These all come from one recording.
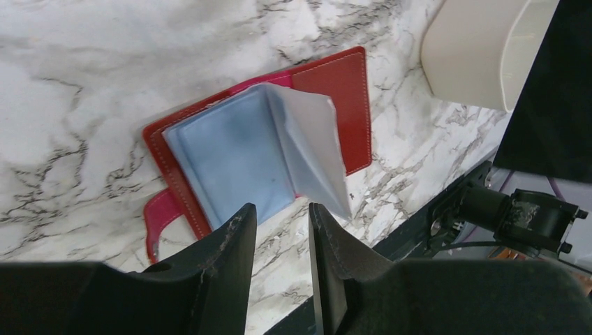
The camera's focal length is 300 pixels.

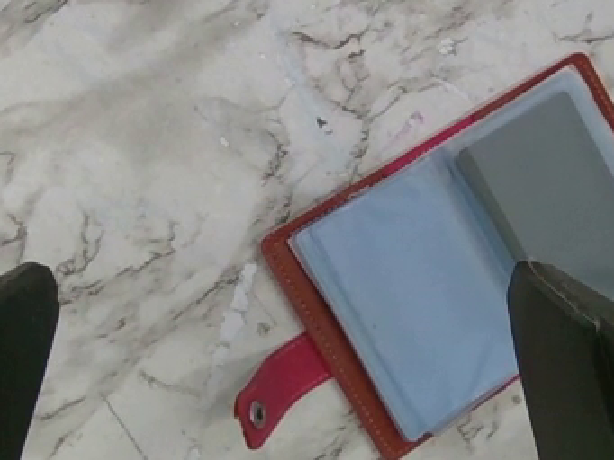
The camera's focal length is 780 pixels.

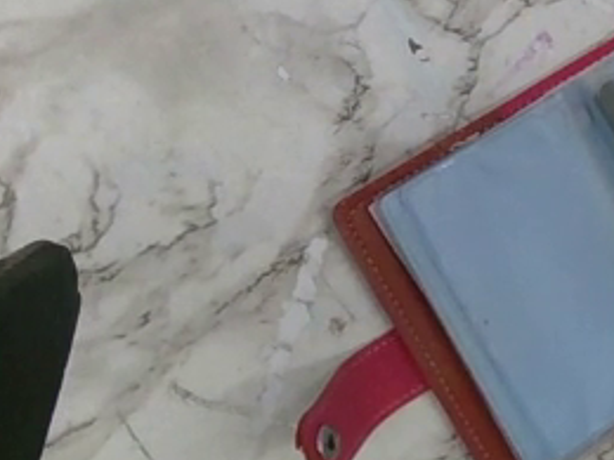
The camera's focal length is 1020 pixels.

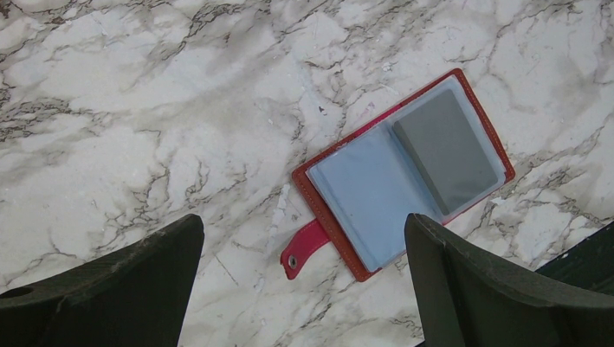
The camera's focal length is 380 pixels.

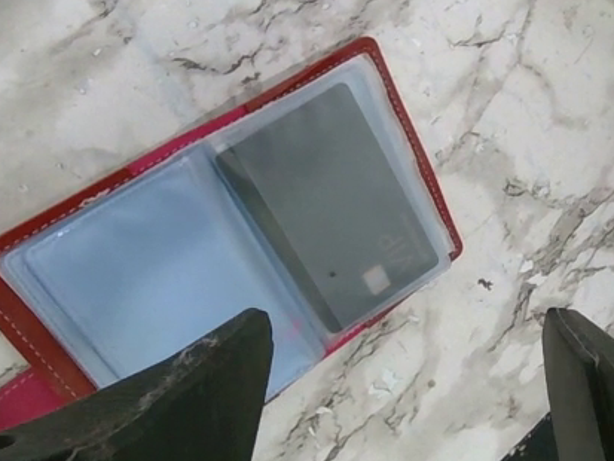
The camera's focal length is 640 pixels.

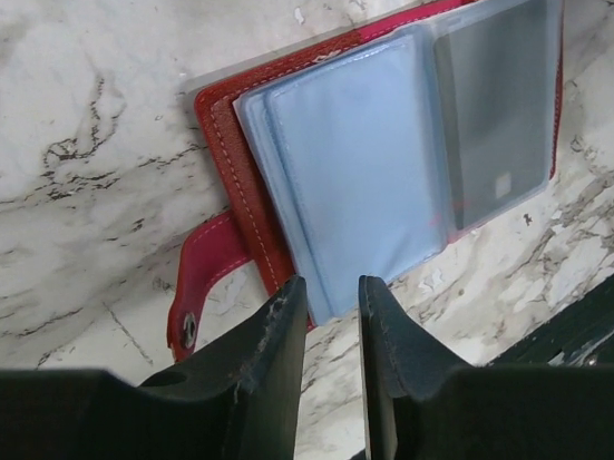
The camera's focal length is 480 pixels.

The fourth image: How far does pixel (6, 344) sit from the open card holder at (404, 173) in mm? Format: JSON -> {"value_mm": 260}
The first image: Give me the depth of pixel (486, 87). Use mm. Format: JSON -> {"value_mm": 274}
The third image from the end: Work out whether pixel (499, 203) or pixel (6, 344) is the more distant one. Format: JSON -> {"value": "pixel (499, 203)"}
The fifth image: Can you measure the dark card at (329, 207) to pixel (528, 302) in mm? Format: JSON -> {"value_mm": 129}
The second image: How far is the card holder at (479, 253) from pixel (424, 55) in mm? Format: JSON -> {"value_mm": 84}
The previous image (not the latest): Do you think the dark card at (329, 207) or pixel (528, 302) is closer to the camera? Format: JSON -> {"value": "dark card at (329, 207)"}
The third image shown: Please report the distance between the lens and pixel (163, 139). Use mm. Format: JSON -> {"value_mm": 295}
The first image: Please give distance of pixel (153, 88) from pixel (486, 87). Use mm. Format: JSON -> {"value_mm": 276}
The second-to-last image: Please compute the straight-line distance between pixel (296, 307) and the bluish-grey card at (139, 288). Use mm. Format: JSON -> {"value_mm": 57}
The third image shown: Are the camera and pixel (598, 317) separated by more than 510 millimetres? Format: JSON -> {"value": false}
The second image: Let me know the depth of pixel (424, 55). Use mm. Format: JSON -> {"value_mm": 314}
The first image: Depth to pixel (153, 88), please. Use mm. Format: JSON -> {"value_mm": 162}
